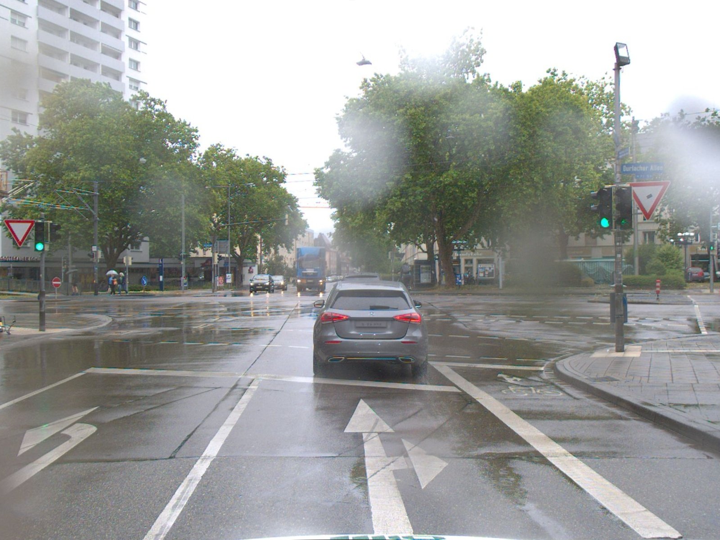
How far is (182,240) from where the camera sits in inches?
3045

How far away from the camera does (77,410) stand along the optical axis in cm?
868

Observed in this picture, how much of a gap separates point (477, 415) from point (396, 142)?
50.3m

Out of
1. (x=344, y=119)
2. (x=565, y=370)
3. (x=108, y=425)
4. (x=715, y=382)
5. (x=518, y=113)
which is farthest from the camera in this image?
(x=344, y=119)

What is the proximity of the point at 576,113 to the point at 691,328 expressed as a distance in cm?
3952

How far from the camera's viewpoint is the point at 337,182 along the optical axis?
5823 centimetres

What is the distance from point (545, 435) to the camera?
7.04 meters

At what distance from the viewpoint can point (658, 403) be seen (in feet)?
26.8

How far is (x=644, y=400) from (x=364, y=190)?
160 feet

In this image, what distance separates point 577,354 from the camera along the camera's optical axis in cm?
1447

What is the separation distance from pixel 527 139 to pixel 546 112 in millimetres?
3437

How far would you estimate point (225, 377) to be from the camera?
37.0 feet

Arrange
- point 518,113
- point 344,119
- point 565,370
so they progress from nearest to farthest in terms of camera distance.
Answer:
point 565,370 → point 518,113 → point 344,119

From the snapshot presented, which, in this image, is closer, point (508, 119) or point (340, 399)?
point (340, 399)

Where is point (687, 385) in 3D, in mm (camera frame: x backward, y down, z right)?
(-9180, 1387, 4103)

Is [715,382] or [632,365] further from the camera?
[632,365]

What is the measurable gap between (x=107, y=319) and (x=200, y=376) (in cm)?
1654

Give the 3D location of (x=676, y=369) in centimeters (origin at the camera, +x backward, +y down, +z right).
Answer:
(-1066, 138, 460)

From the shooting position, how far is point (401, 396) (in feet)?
34.2

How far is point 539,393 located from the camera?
9366mm

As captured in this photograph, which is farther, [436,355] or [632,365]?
[632,365]

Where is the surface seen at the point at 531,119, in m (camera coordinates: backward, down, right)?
(-56.87, -11.16, 13.39)

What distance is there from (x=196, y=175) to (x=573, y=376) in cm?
7263
